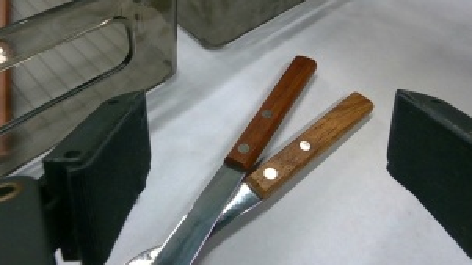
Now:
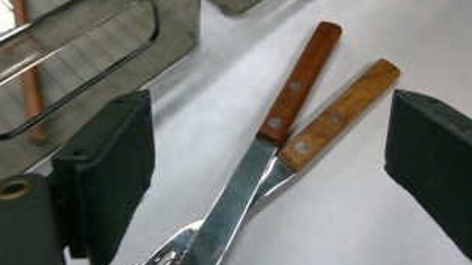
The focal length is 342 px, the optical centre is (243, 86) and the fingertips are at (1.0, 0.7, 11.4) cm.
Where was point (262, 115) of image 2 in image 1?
[232, 142]
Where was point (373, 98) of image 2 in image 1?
[346, 128]
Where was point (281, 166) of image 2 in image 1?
[248, 192]
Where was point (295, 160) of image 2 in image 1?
[262, 186]
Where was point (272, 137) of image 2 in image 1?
[240, 162]
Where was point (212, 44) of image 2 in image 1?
[189, 74]
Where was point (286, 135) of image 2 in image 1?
[255, 162]
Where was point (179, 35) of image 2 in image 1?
[155, 62]
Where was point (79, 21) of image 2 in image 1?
[50, 33]
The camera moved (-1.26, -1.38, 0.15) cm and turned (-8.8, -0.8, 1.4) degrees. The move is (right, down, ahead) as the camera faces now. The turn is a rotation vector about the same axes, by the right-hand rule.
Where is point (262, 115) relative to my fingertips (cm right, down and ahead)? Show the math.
Match in image 1: (232, 142)
Lens distortion: small
Corrected for the turn = (232, 142) rotated by (8.8, 0.8, -1.4) degrees = (238, 89)
Shift in y = 89 − 115 = -26 px
Pixels from centre = 89 − 86 = 3 px
Depth = (focal length × move down − pixels from centre × move ahead) ÷ shift = (342 × (-1.38) − 3 × 0.15) ÷ (-26) = (-471.96 − 0.45) ÷ (-26) = -472.41 ÷ (-26) = 18.2 cm
Right of the camera = (x − centre x) × depth ÷ focal length = (262 − 243) × 18.2 ÷ 342 = 1.0 cm
Down from the camera = (y − centre y) × depth ÷ focal length = (115 − 86) × 18.2 ÷ 342 = 1.5 cm
From the fingertips = (right, down, depth) − fingertips = (1.0, 1.5, 18.2) − (1.0, 0.7, 11.4) = (0.0, 0.8, 6.8) cm
Between the fingers? no
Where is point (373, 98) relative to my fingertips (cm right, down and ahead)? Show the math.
Match in image 1: (346, 128)
Lens distortion: small
Corrected for the turn = (346, 128) rotated by (8.8, 0.8, -1.4) degrees = (351, 73)
Shift in y = 73 − 98 = -25 px
Pixels from centre = 73 − 86 = -13 px
Depth = (focal length × move down − pixels from centre × move ahead) ÷ shift = (342 × (-1.38) − (-13) × 0.15) ÷ (-25) = (-471.96 − (-1.95)) ÷ (-25) = -470.01 ÷ (-25) = 18.8 cm
Right of the camera = (x − centre x) × depth ÷ focal length = (373 − 243) × 18.8 ÷ 342 = 7.1 cm
Down from the camera = (y − centre y) × depth ÷ focal length = (98 − 86) × 18.8 ÷ 342 = 0.7 cm
From the fingertips = (right, down, depth) − fingertips = (7.1, 0.7, 18.8) − (1.0, 0.7, 11.4) = (6.1, 0.0, 7.4) cm
Between the fingers? no
